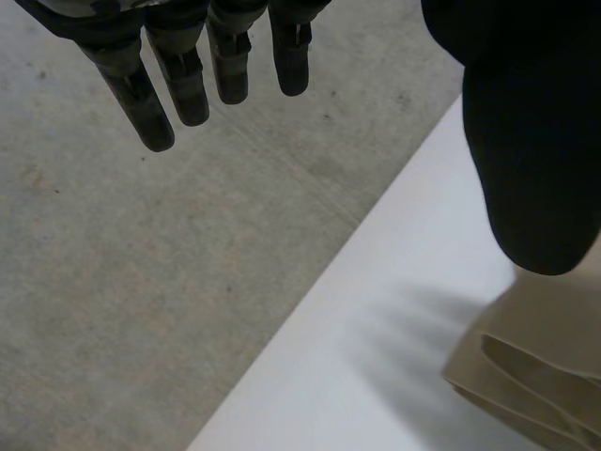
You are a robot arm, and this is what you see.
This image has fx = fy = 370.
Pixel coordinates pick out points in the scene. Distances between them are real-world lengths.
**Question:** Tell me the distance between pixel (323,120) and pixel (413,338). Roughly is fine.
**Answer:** 16 inches

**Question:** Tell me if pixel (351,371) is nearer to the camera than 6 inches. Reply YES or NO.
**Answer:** NO

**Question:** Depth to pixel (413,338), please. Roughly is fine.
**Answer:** 11 inches

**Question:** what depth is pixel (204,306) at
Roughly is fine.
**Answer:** 22 inches

